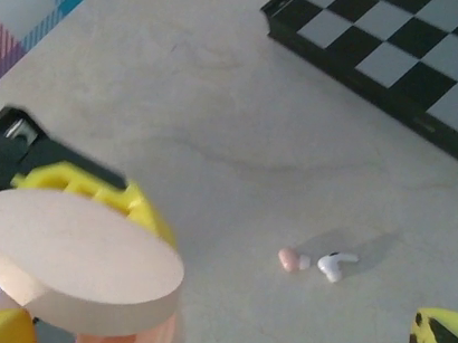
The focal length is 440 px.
**Question:** If a robot asked for the leftmost of the pink earbud at [289, 259] and the raised lid at [75, 260] picked the pink earbud at [289, 259], did it make a mistake?
A) no B) yes
**Answer:** B

**Question:** To slide the pink earbud at [289, 259] away from the raised lid at [75, 260], which way do I push it, left or right, from the camera's view?
A) left B) right
**Answer:** B

**Question:** Which of the raised lid at [75, 260] or the pink earbud at [289, 259] could a straight wire from the camera reach using the shorter length?
A) the raised lid B) the pink earbud
**Answer:** A

